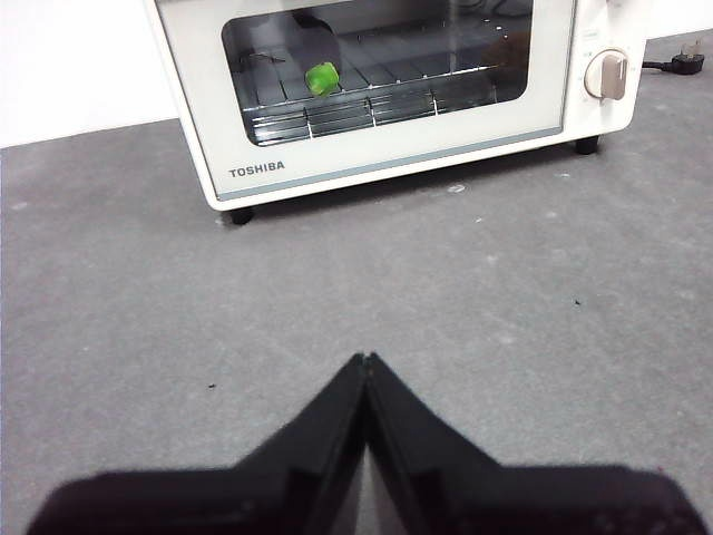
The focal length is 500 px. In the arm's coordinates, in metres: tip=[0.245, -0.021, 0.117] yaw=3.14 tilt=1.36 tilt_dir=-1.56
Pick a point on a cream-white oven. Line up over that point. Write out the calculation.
Cream-white oven: pixel (305, 97)
Where the gripper would land: below the picture
Offset right in the picture ≈ -0.043 m
Offset up in the picture ≈ 0.295 m
Picture right, in the arm's axes = (cos(yaw), sin(yaw)) = (cos(3.14), sin(3.14)) = (-1.000, 0.002)
Picture up, in the arm's axes = (-sin(yaw), cos(yaw)) = (-0.002, -1.000)
Move = offset right * picture right + offset up * picture up = -0.043 * (-1.000, 0.002) + 0.295 * (-0.002, -1.000) = (0.042, -0.295) m
Target = tip + move = (0.245, -0.021) + (0.042, -0.295) = (0.287, -0.316) m
Distance to move = sqrt(0.042^2 + (-0.295)^2) = 0.298 m
Lined up before the move (within 0.02 m)? 0.298 >= 0.02, so no
